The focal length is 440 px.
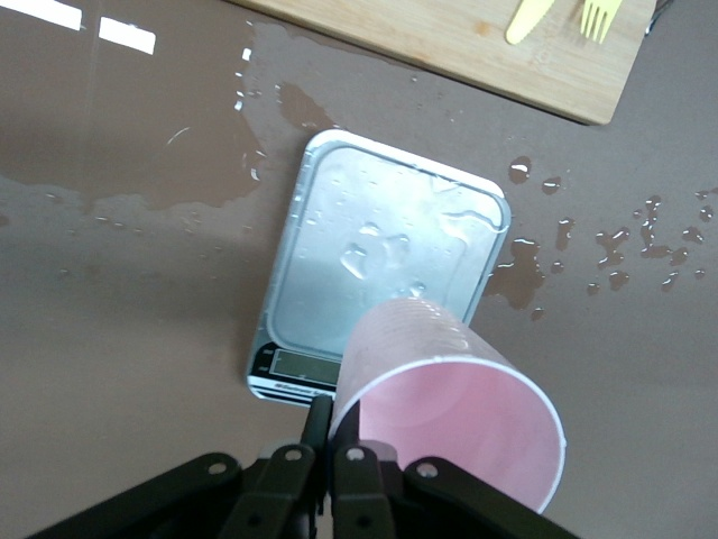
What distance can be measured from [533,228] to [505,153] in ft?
0.21

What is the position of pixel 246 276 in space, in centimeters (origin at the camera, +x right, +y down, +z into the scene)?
(-8.6, 0.2, 32.0)

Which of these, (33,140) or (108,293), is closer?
(33,140)

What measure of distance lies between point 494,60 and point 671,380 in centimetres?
34.7

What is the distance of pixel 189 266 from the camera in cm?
31.2

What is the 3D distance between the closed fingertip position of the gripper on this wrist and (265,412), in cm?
21.1

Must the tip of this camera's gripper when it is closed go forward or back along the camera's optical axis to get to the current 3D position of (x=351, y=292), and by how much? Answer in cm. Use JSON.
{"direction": "forward", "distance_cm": 13.2}

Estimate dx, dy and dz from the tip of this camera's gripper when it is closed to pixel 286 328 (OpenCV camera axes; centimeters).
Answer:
(-4.2, -2.5, 13.4)

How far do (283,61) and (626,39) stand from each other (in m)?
0.24

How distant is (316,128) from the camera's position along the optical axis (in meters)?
0.30

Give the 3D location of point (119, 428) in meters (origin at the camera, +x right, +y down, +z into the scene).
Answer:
(-0.192, 0.121, 0.340)

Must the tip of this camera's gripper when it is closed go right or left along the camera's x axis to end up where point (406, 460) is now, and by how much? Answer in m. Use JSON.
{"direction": "right", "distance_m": 0.029}

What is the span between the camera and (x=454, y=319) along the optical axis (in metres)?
0.19

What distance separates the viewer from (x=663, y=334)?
1.307 feet

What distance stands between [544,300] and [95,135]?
356 mm

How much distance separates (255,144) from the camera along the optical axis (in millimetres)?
295

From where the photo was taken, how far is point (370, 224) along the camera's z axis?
284 mm

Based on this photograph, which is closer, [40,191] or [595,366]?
[40,191]

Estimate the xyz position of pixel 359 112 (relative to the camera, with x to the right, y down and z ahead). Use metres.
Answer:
(-0.002, -0.111, 0.300)

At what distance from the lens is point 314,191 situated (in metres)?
0.27

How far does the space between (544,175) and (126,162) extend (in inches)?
11.85

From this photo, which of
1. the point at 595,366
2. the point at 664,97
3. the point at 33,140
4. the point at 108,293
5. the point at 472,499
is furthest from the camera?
the point at 595,366

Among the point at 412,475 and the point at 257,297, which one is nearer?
the point at 412,475

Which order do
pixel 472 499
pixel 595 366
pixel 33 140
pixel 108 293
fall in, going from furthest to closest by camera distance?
1. pixel 595 366
2. pixel 108 293
3. pixel 33 140
4. pixel 472 499

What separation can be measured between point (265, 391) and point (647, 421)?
375 mm

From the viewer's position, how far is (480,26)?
28.1cm

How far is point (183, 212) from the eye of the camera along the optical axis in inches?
11.83
